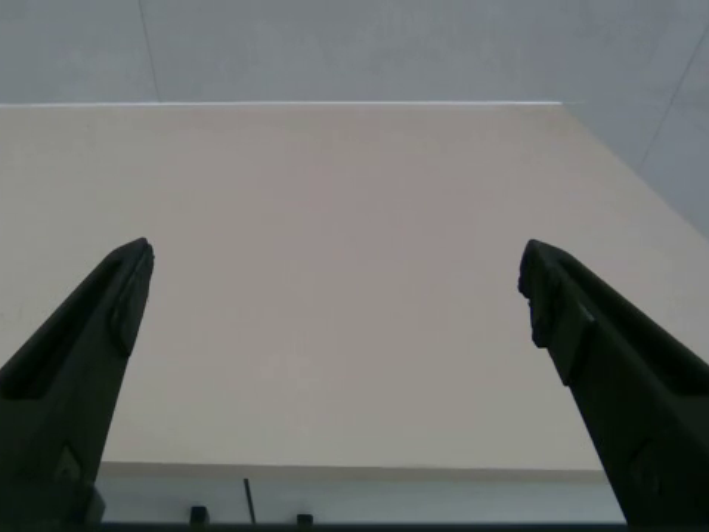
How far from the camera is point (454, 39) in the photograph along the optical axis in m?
0.675

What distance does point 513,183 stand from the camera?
56.3cm

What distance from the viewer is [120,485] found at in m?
0.295

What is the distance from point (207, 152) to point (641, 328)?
559 mm

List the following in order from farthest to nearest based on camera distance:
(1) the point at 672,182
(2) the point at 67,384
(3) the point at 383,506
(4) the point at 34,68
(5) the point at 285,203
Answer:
1. (1) the point at 672,182
2. (4) the point at 34,68
3. (5) the point at 285,203
4. (3) the point at 383,506
5. (2) the point at 67,384

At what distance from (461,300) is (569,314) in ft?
1.025

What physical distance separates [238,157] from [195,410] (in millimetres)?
350

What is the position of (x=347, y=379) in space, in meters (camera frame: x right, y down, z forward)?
(-0.006, 0.080, 0.341)

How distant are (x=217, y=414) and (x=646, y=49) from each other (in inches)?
29.30

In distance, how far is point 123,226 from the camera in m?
0.443

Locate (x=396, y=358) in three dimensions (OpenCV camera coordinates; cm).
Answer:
(3.0, 6.8, 35.9)

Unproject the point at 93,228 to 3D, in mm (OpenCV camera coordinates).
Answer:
(-249, -36, 436)

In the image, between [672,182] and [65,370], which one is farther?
[672,182]

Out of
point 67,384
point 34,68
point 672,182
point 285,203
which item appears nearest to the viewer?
point 67,384

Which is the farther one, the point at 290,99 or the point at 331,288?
the point at 290,99

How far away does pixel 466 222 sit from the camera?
49.9 cm

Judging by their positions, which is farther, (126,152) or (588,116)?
(588,116)

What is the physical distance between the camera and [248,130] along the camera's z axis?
2.075 ft

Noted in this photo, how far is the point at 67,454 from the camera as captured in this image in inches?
2.76

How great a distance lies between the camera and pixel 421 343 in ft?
1.219

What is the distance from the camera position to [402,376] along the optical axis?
34.7 centimetres

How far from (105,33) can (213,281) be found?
1.554ft

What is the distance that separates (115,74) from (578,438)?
0.714 meters
